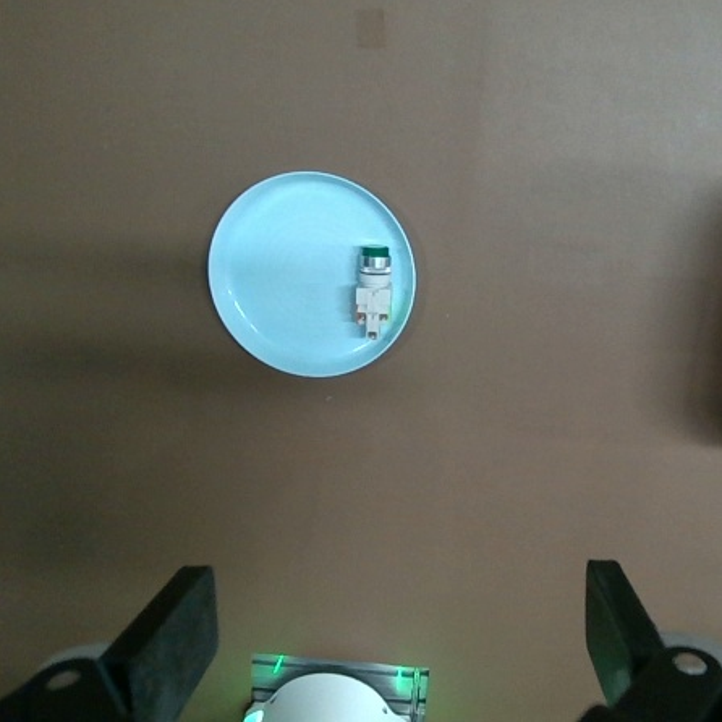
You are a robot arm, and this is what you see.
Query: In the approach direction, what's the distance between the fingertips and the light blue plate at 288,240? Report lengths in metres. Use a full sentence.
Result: In the pointing direction, the distance still to close between the jaws and the light blue plate at 288,240 is 0.412 metres.
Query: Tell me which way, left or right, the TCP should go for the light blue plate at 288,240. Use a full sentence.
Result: To grasp the light blue plate at 288,240, the jaws have to slide left.
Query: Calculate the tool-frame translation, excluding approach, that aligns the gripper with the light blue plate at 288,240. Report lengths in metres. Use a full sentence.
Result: Aligning the claw with the light blue plate at 288,240 in the tool frame takes 0.130 metres left and 0.116 metres up.
